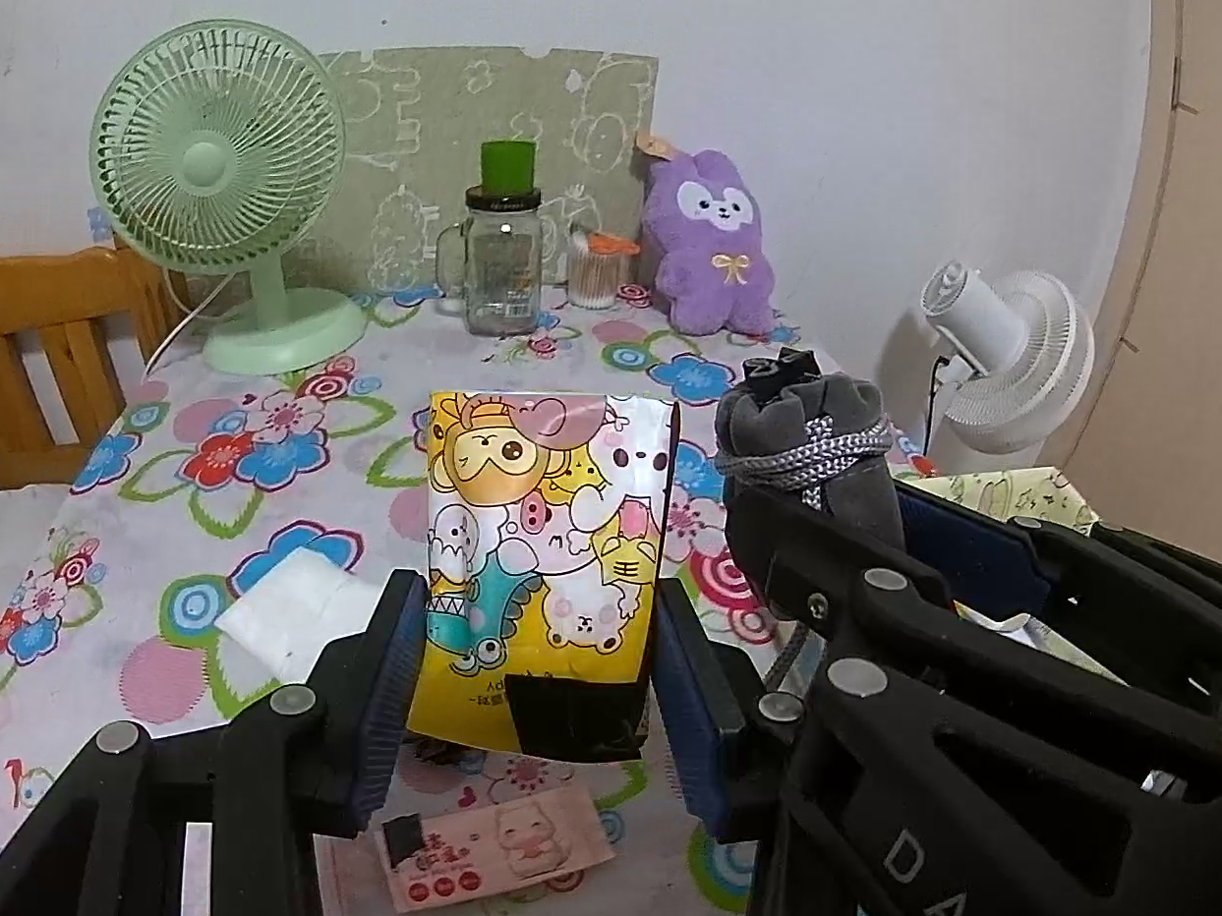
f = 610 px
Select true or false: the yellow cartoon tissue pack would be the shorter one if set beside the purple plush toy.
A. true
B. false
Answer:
A
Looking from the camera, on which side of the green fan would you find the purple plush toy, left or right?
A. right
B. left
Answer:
A
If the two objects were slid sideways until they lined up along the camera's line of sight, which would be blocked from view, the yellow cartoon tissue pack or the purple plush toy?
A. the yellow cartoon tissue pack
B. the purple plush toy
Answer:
B
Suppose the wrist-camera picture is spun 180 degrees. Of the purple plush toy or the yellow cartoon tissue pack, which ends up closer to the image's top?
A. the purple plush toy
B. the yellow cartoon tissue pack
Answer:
B
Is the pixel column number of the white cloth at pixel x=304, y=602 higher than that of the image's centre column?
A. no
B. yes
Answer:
A
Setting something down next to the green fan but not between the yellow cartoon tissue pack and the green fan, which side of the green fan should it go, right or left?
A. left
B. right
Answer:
A
